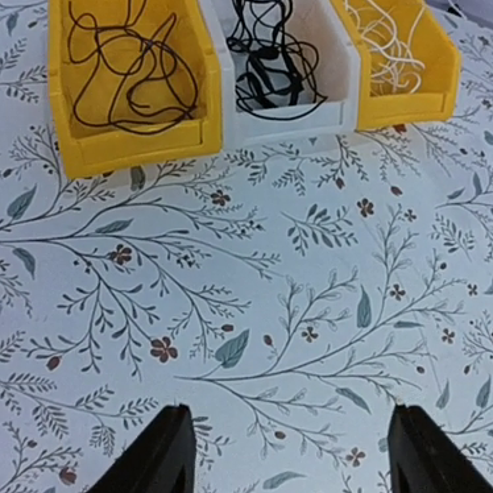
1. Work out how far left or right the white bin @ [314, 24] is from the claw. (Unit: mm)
right by 20 millimetres
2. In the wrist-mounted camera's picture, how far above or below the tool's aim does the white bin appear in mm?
up by 64 millimetres
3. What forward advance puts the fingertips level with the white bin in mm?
roughly 361 millimetres
